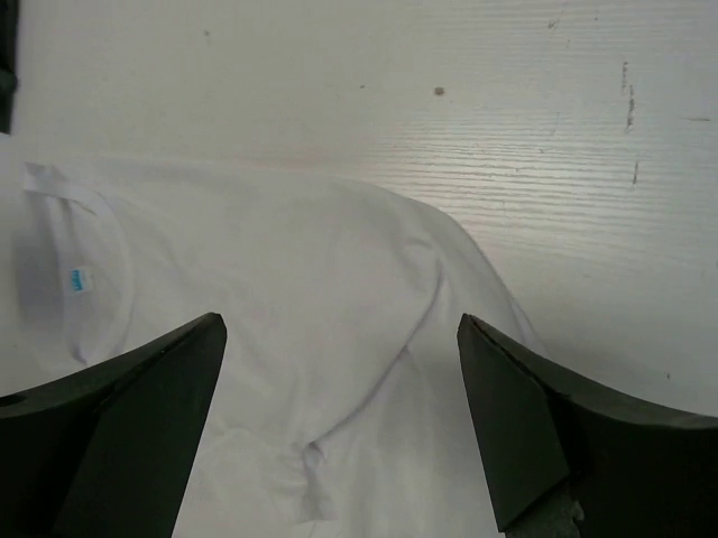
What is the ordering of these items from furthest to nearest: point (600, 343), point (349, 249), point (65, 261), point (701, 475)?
1. point (65, 261)
2. point (349, 249)
3. point (600, 343)
4. point (701, 475)

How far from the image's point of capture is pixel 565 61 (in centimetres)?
25.4

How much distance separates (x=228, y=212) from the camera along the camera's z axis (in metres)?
0.358

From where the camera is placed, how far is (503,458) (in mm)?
105

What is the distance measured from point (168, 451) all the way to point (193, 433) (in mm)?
17

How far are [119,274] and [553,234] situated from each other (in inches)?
14.85

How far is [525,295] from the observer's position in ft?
0.883

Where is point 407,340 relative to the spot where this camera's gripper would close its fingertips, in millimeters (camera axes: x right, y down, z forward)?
(39, 28, 152)

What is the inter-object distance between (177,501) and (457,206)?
0.228m

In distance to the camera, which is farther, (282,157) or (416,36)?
(282,157)

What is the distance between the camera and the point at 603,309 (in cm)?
25.2

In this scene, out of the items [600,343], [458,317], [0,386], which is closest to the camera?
[600,343]

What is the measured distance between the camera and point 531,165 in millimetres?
265

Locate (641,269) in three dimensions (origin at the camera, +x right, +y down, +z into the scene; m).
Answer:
(0.158, -0.004, 0.244)

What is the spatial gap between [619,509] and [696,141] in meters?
0.244

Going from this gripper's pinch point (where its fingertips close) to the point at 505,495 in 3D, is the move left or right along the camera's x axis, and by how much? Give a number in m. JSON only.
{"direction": "right", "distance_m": 0.041}

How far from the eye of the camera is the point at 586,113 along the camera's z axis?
252 millimetres

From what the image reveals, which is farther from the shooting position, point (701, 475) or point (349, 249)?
point (349, 249)

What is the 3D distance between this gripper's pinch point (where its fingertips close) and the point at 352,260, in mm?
168

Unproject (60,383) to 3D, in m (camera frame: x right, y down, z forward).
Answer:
(-0.059, 0.021, 0.086)

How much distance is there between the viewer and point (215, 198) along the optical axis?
36.2 cm

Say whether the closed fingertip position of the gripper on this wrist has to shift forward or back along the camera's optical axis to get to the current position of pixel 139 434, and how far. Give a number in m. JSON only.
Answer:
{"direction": "back", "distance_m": 0.057}

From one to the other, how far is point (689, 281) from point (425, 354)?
0.156 m

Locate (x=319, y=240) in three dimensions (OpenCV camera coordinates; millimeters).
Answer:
(-30, -26, 325)

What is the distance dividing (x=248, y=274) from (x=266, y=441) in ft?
0.447

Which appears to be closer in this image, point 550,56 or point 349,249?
point 550,56

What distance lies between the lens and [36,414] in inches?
2.53
